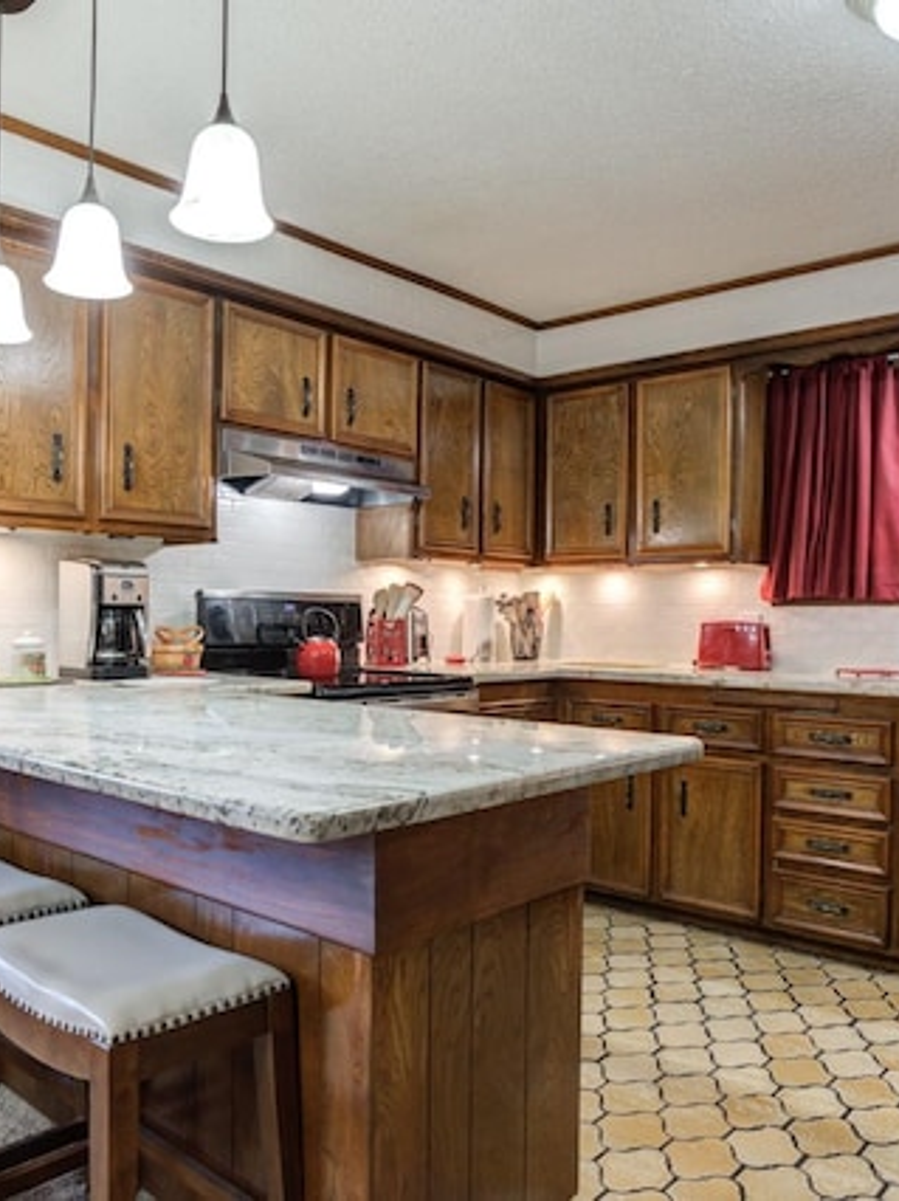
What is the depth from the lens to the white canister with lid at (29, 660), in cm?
304.5
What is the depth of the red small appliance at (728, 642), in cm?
414.8
